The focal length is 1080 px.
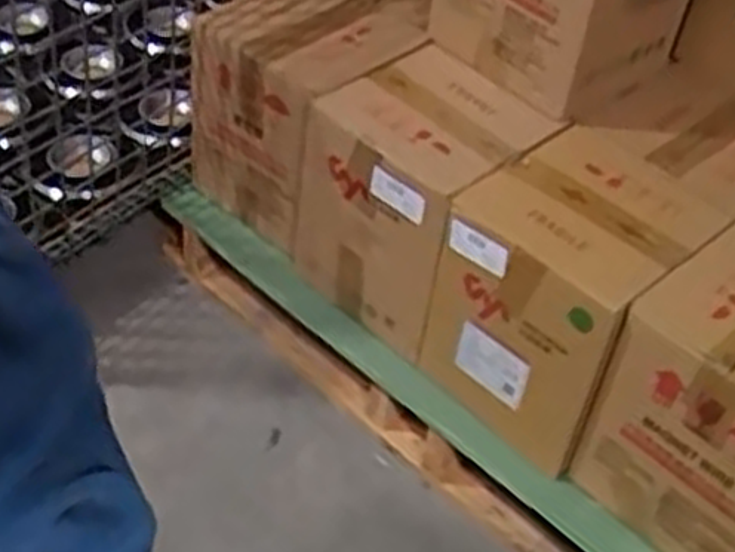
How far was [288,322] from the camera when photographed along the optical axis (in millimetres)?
1422

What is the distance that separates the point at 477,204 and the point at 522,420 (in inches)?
10.16

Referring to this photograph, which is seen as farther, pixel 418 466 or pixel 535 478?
pixel 418 466

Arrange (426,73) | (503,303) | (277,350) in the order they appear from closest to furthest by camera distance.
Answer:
(503,303), (426,73), (277,350)

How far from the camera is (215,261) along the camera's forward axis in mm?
1464

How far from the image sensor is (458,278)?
3.856 ft

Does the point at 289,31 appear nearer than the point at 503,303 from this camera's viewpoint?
No

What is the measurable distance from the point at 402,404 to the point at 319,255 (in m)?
0.208

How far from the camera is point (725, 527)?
43.01 inches

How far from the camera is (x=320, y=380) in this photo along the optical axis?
140.2 centimetres

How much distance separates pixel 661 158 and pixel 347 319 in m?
0.417

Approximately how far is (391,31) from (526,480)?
56.6cm

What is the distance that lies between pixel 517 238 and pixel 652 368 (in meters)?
0.184

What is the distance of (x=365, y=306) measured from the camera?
1302mm

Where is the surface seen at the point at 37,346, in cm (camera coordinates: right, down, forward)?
(-8.8, 1.9, 28.7)

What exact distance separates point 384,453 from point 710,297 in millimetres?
465

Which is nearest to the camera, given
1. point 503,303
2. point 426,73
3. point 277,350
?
point 503,303

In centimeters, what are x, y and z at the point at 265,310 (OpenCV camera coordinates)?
(-13.5, 4.6, 144.2)

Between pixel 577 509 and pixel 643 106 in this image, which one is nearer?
pixel 577 509

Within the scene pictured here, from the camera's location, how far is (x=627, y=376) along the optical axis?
1.090 meters

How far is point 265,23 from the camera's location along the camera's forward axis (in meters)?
1.341

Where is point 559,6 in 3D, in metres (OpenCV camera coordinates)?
(0.206, -0.289, 1.155)

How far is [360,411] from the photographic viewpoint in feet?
4.497
